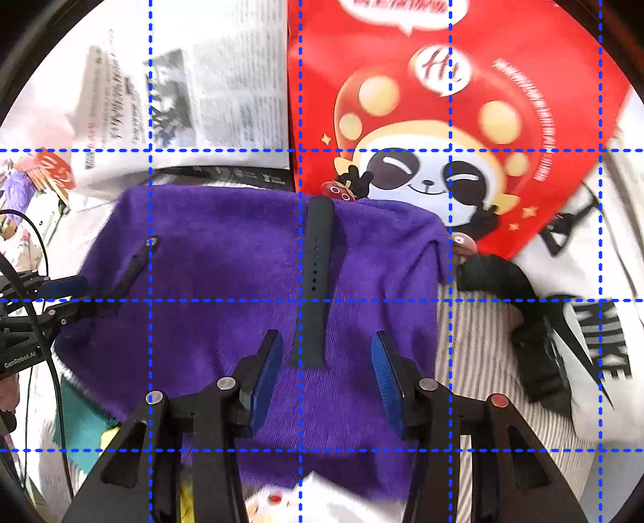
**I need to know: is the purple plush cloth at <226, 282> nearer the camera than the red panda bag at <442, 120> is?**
No.

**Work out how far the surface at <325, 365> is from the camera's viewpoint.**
Around 6.6 in.

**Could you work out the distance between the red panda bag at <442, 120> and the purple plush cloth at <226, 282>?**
It's about 7.9 in.

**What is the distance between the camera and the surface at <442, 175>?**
The surface at <442, 175> sits about 6.1 in away.

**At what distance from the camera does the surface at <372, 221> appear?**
7.5 in, roughly.

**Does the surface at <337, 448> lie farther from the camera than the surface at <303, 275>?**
No.

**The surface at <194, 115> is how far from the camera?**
6.5 in from the camera.

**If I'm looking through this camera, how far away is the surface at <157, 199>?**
Close to 8.3 in.

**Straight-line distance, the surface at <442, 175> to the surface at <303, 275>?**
Roughly 5.1 in.

